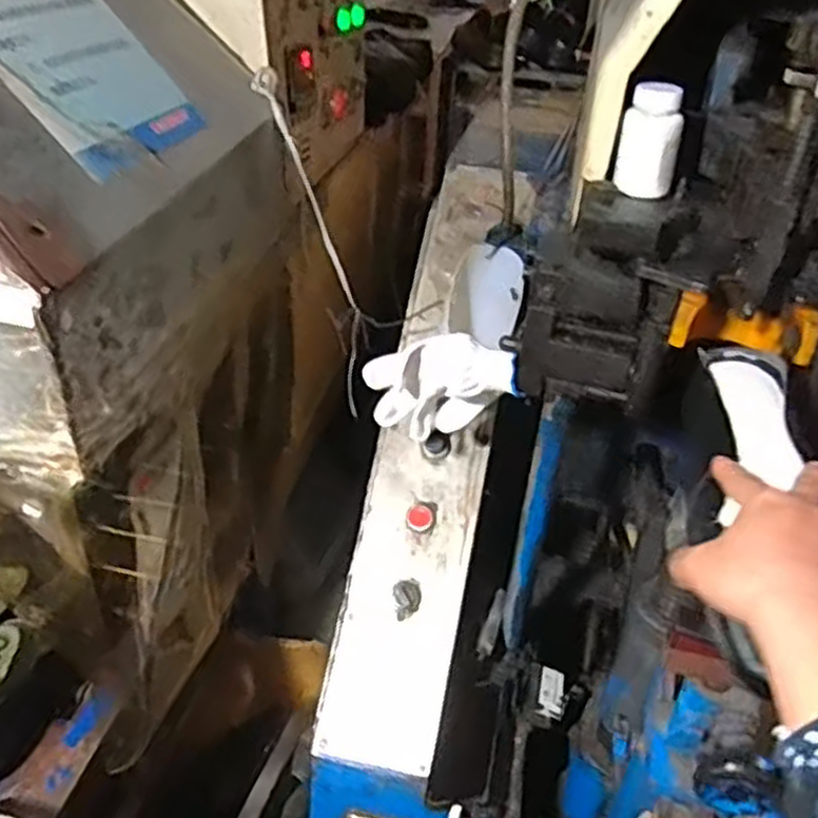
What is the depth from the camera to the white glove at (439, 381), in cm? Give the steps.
Edges: (374, 410), (516, 356)
Real size across the view ≈ 15.4 cm
Size in the image = sqrt((516 - 374)^2 + (410 - 356)^2) = 152 px
Focal length ≈ 820 px
Depth = focal length * real size / size in the image = 820 * 15.4 / 152 = 83.1 cm
